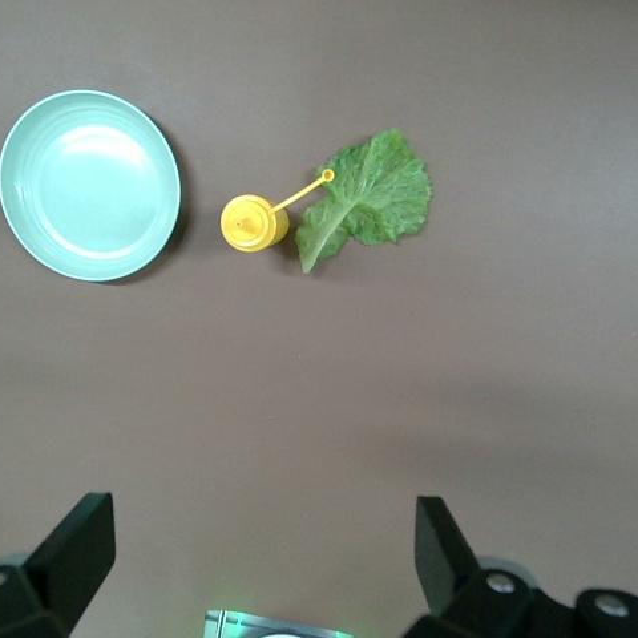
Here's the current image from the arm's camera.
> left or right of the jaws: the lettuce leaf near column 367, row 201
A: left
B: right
B
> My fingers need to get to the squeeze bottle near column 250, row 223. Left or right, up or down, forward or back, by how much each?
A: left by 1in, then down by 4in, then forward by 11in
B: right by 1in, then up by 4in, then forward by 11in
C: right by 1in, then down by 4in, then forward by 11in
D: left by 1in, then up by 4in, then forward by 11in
D
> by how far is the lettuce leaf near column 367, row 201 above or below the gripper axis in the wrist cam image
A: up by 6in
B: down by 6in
A
